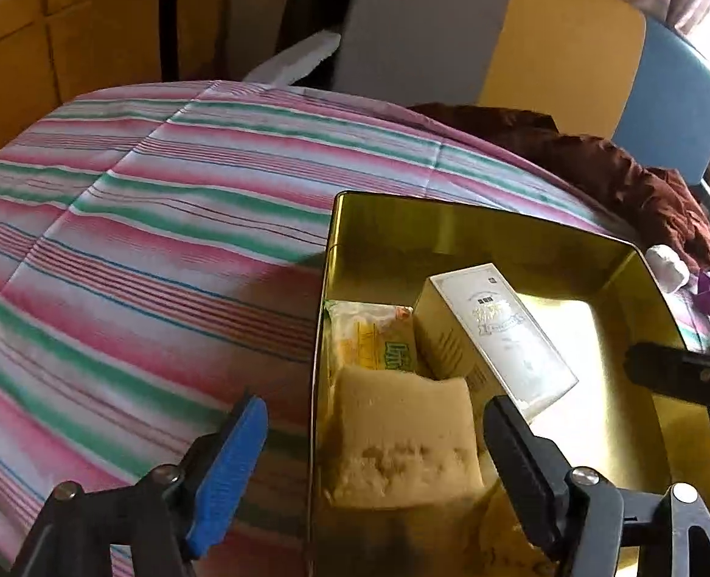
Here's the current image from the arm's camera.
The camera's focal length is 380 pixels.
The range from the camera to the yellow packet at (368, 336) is 21.6 cm.
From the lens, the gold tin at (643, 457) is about 19.8 cm away.
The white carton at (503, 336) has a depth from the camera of 18.9 cm.
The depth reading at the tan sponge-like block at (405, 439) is 14.3 cm.
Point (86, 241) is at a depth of 26.3 cm.
